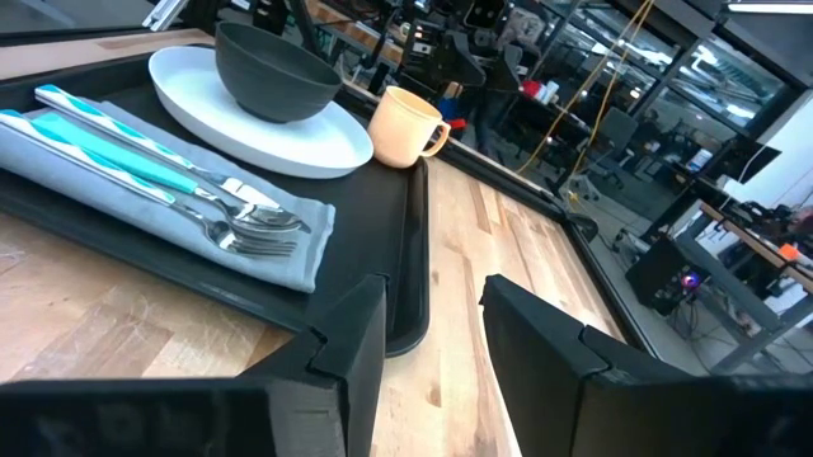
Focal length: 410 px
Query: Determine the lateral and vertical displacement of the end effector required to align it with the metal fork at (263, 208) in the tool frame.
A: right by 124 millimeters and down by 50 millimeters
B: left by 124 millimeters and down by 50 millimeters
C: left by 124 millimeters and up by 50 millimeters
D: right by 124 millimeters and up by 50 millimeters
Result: B
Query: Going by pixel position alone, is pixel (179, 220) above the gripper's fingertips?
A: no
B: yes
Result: B
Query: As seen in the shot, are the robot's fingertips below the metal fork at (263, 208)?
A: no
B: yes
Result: B
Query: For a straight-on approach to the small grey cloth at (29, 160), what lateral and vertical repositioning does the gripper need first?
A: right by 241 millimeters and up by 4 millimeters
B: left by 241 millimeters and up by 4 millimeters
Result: B
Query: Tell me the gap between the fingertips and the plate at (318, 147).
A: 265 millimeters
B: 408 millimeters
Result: B
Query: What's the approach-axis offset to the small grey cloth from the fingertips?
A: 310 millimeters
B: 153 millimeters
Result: B
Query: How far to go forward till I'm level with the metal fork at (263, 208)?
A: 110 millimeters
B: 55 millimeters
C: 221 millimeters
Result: C
